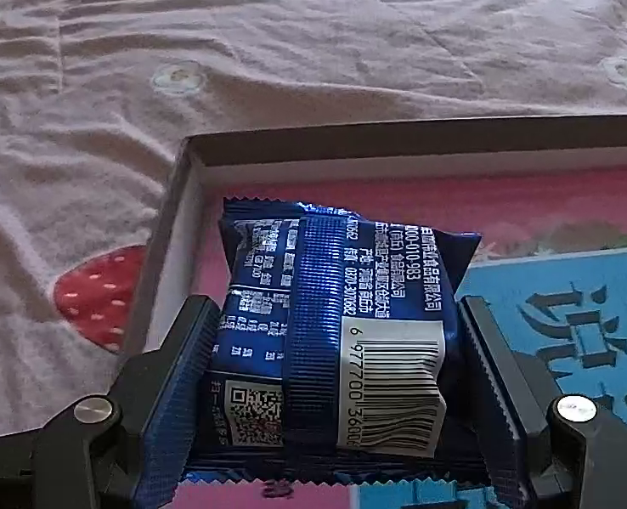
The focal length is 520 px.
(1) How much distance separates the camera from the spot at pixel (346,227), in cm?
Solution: Estimated at 13 cm.
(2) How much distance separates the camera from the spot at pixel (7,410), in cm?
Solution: Estimated at 18 cm.
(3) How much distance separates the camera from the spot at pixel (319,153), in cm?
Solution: Estimated at 23 cm.
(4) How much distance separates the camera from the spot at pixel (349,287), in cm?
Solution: Estimated at 12 cm.
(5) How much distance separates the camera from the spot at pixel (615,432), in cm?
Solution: Estimated at 7 cm.
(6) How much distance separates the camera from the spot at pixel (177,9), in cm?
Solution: Estimated at 36 cm.
